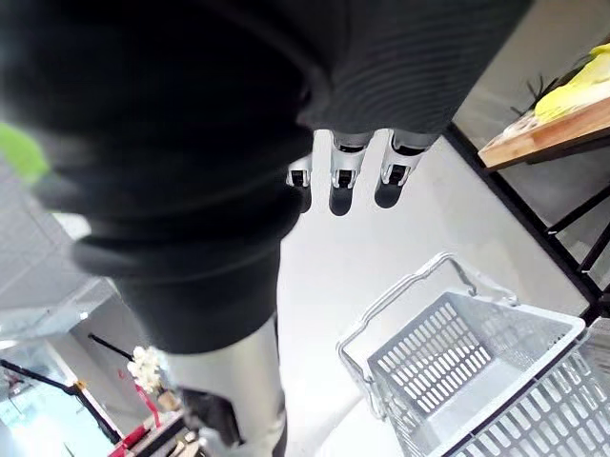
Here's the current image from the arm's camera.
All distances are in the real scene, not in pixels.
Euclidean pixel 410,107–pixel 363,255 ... 848 millimeters
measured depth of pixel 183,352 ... 82 millimeters
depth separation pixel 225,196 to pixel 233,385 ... 23 millimeters
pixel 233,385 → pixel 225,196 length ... 58 millimeters
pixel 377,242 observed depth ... 908 millimeters
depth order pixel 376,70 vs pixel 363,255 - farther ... pixel 363,255
